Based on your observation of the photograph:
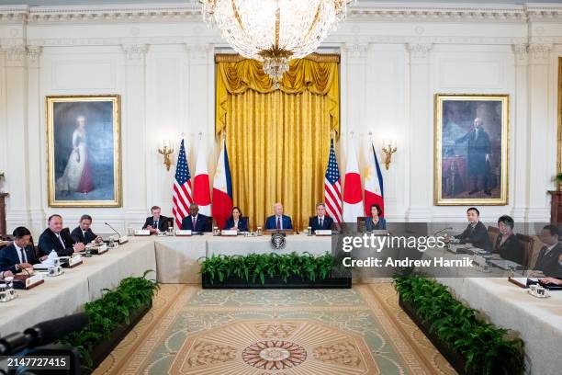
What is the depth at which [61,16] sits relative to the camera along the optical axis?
9008 mm

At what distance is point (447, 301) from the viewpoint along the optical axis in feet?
15.4

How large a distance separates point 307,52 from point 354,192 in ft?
14.0

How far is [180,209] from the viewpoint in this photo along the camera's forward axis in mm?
8945

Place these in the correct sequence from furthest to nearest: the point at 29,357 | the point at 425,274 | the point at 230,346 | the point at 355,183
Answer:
the point at 355,183 > the point at 425,274 > the point at 230,346 > the point at 29,357

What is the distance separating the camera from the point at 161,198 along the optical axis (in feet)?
30.3

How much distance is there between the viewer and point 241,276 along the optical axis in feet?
22.3

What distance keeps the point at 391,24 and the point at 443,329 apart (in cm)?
706

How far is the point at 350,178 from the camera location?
8.99m

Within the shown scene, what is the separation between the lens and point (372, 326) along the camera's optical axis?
5234mm

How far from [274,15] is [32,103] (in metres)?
6.95

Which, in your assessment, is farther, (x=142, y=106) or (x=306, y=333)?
(x=142, y=106)

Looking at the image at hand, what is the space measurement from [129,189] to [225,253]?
3340mm

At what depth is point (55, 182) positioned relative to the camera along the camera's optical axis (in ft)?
30.3

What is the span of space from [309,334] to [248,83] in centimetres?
592

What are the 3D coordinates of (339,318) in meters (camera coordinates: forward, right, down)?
(5.51, 0.77, 1.72)

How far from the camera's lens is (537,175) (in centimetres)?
917

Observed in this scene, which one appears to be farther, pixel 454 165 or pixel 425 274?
pixel 454 165

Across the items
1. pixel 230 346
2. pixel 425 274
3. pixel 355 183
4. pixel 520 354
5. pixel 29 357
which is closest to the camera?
pixel 29 357

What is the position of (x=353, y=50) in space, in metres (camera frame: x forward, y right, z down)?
(9.10, 1.56, -2.98)

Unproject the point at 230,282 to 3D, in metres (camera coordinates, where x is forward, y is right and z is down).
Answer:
(6.89, -0.84, 1.56)

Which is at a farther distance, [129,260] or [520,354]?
[129,260]

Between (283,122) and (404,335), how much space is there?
5.66 meters
